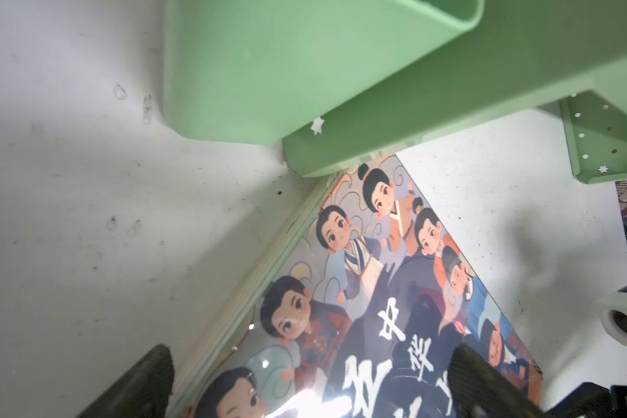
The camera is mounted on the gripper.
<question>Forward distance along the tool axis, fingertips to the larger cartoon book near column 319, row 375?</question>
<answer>0.015 m ahead.</answer>
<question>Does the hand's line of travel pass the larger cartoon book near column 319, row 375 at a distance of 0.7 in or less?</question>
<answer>No.</answer>
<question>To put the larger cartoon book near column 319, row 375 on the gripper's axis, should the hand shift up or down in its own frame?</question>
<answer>Move the gripper down.</answer>
